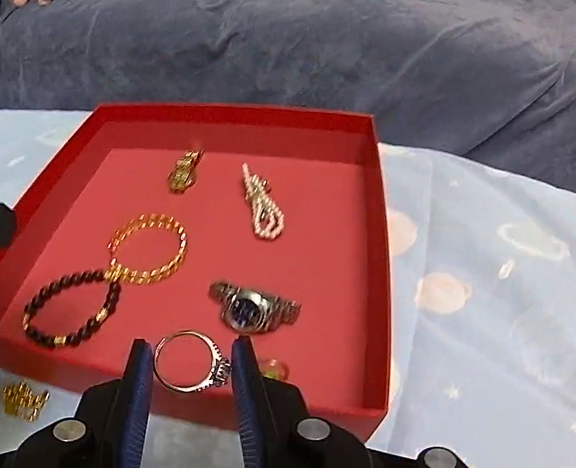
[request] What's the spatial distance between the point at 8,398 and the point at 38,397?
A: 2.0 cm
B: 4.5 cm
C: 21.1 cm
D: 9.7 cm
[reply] A
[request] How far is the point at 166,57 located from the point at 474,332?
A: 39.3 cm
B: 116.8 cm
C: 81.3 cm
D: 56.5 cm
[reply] C
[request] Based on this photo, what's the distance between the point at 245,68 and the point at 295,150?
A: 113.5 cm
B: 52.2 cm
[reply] B
